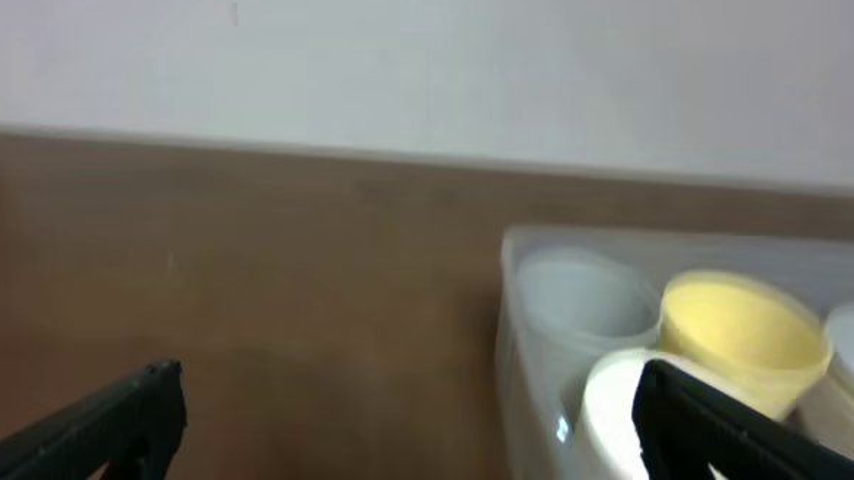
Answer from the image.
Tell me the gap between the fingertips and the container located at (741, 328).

25.2cm

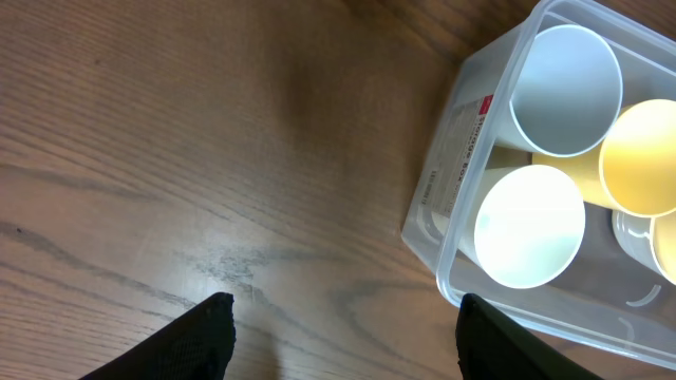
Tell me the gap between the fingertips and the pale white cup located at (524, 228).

16.6cm

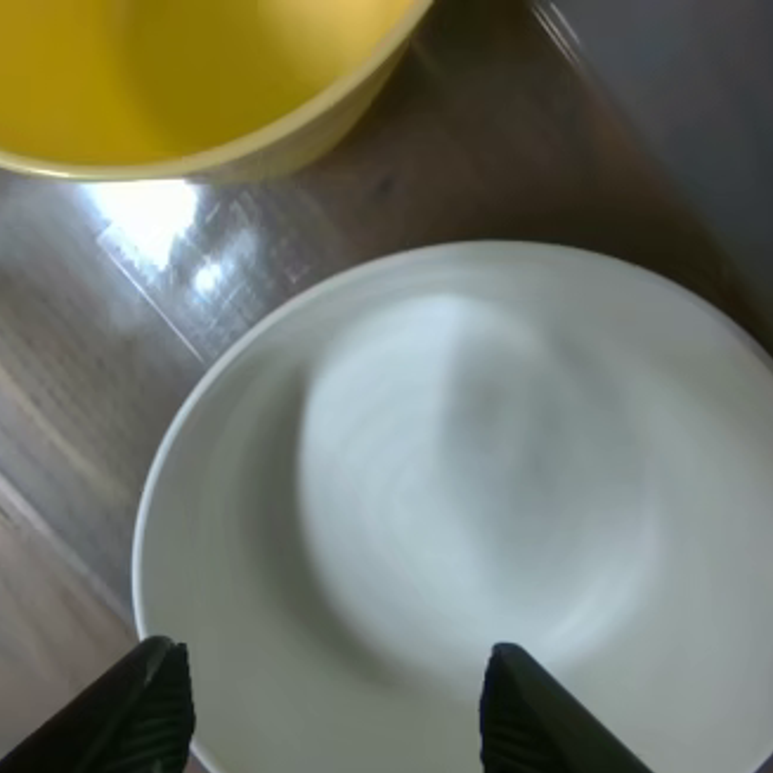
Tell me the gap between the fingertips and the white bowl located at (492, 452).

9.4cm

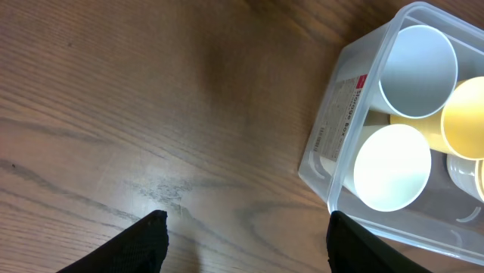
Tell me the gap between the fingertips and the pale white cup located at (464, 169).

32.1cm

